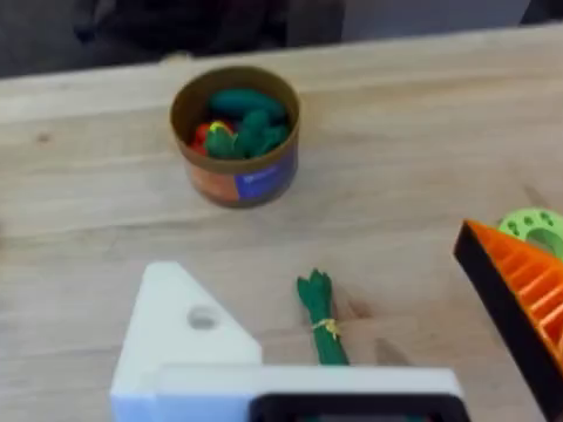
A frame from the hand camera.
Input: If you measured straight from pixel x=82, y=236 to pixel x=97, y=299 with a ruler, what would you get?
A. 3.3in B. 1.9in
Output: A.
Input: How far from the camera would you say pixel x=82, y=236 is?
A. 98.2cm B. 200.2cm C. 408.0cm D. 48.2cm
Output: D.
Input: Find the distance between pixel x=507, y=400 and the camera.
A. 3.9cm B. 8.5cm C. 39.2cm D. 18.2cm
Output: C.
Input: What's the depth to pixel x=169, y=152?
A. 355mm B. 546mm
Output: B.
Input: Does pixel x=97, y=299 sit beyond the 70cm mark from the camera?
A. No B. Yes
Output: A.
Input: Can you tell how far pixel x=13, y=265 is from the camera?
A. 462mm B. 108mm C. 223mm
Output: A.
